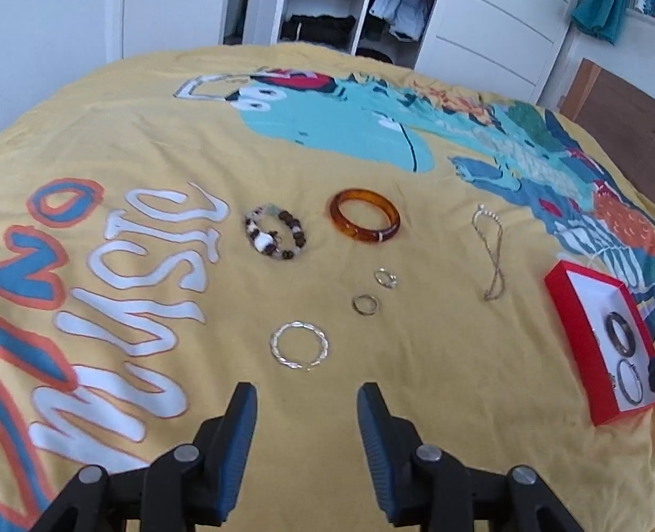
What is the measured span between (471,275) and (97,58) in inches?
92.88

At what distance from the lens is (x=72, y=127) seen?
0.381m

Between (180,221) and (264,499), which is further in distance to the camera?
(180,221)

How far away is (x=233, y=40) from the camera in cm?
146.3

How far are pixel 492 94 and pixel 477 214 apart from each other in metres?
1.004

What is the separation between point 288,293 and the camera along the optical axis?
259 mm

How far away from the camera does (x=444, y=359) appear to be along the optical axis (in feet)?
0.814

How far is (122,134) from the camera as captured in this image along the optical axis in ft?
1.217

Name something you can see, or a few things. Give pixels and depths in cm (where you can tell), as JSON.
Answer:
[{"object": "amber bangle", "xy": [365, 214]}, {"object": "twisted silver bracelet", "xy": [299, 345]}, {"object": "beaded bracelet", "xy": [274, 234]}, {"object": "yellow bed", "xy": [420, 372], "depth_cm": 23.4}]

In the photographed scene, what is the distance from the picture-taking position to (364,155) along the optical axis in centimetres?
44.6

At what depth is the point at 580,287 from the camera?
37.4 centimetres

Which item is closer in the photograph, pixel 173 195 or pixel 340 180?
pixel 173 195

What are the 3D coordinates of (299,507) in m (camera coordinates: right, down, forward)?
(-0.014, 0.133, 0.146)

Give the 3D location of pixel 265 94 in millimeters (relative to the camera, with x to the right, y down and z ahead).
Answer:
(-111, -332, 562)

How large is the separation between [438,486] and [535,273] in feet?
1.282

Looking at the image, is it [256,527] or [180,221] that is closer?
[256,527]

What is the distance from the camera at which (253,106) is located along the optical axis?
0.503 meters

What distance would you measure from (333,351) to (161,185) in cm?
24.4
